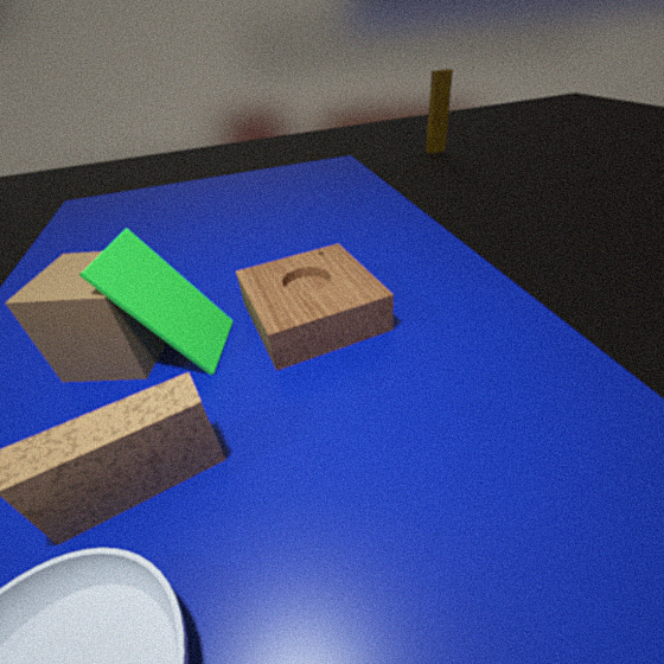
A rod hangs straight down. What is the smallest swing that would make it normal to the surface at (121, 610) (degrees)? 0
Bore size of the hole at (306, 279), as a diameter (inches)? 1.7
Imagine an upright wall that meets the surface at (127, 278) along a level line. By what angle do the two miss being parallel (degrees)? 33
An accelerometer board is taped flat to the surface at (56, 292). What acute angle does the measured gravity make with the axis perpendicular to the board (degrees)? 0
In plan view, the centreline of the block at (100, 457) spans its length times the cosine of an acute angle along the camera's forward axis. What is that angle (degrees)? 63
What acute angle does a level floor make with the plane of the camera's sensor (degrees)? 51
